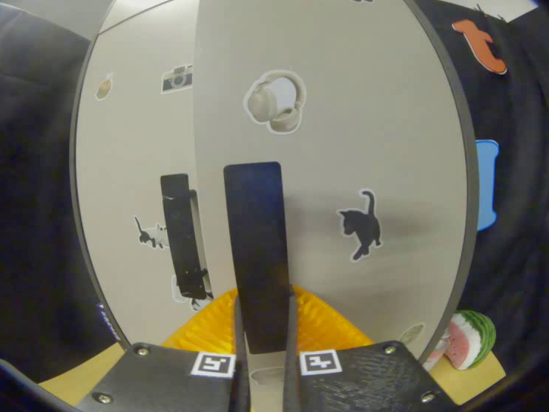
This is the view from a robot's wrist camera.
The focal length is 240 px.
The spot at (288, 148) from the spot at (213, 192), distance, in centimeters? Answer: The distance is about 6 centimeters.
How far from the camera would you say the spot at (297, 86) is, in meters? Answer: 0.16 meters from the camera.
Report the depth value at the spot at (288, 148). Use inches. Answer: 6 inches or so.
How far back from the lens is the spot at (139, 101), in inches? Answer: I'd estimate 10 inches.
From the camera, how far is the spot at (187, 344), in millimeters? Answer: 80 millimeters from the camera.
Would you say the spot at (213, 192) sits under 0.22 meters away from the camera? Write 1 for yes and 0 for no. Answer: 1
